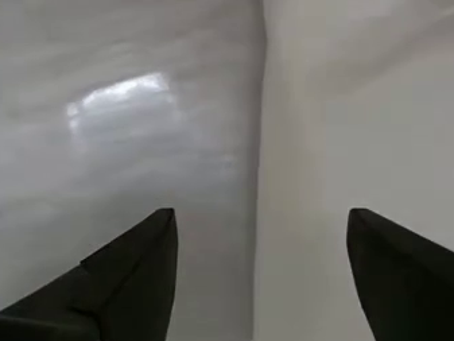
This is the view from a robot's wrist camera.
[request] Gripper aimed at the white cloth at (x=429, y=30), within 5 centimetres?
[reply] No.
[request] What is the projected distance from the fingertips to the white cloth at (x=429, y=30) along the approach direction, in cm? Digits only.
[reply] 9.2
